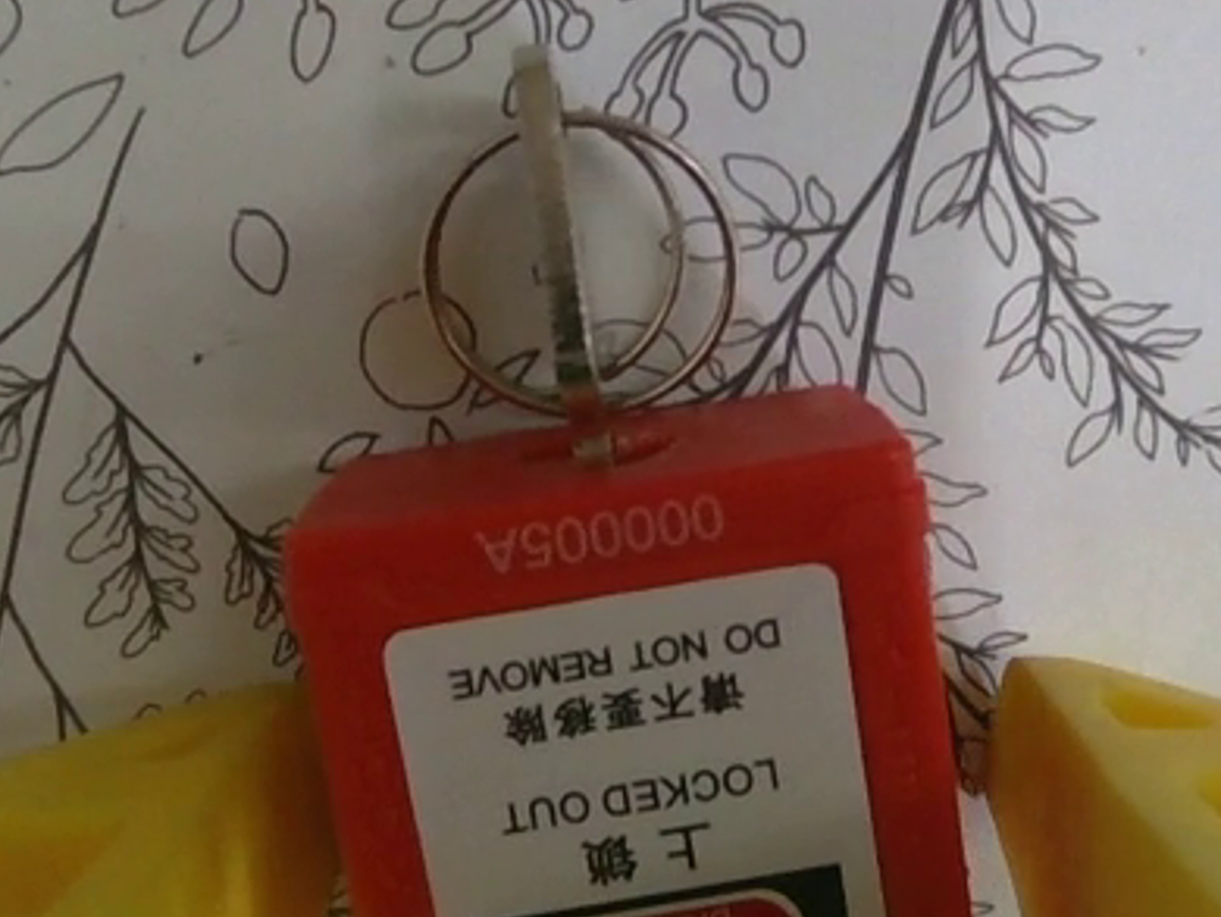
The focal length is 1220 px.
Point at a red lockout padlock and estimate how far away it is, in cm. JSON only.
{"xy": [618, 646], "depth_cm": 7.2}
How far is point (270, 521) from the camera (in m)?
0.092
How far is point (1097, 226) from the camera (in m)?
0.092
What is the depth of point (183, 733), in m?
0.081
